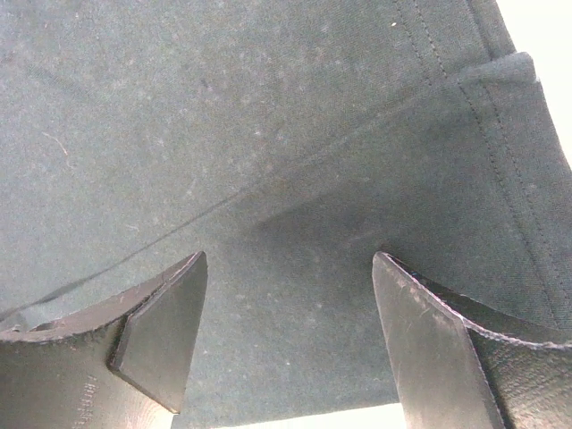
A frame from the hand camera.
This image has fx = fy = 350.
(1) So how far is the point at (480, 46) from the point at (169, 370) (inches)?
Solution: 5.5 in
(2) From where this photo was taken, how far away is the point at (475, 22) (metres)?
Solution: 0.110 m
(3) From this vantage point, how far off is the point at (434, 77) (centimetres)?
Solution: 11.9 cm
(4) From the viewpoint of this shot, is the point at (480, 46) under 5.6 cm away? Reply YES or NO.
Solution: NO
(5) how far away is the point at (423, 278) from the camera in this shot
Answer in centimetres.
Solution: 11.2 cm
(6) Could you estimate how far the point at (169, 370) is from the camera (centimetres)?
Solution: 10.4 cm
